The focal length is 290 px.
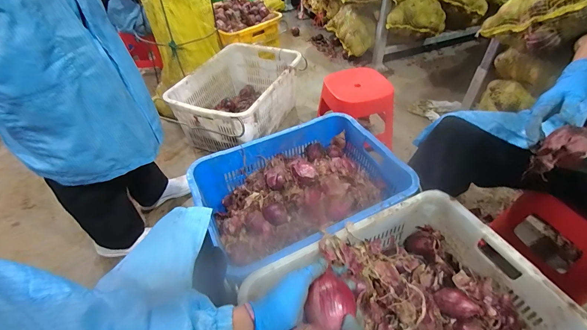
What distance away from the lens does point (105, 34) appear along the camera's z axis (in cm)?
67.8

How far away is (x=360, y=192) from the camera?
933mm

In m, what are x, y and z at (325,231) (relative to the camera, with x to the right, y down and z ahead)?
(0.077, 0.162, 0.718)

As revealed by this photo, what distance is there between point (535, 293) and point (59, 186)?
114.8cm

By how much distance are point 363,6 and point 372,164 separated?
4.055 feet

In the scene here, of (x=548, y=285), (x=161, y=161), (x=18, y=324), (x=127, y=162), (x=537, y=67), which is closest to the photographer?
(x=18, y=324)

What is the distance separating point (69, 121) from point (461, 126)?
95.0 cm

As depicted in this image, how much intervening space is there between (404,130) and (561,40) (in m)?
0.63

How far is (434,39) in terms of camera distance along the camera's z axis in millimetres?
1919

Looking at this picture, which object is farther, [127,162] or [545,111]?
[127,162]

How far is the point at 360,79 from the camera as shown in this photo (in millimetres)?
1209

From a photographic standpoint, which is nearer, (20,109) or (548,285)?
(20,109)

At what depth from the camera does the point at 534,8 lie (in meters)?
0.92

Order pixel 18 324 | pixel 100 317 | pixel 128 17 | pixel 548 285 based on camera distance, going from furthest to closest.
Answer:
1. pixel 128 17
2. pixel 548 285
3. pixel 100 317
4. pixel 18 324

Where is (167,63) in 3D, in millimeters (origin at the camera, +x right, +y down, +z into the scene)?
(-652, -528, 1505)

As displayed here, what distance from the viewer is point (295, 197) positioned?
0.92 meters

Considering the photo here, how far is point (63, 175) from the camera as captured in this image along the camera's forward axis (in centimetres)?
70.8

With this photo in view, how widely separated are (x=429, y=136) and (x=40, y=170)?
1016 millimetres

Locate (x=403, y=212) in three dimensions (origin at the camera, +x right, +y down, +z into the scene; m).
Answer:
(0.293, 0.127, 0.785)

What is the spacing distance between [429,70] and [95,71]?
1.87m

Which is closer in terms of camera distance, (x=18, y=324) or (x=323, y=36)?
(x=18, y=324)

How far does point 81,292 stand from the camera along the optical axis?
0.30m

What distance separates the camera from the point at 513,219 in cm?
88.9
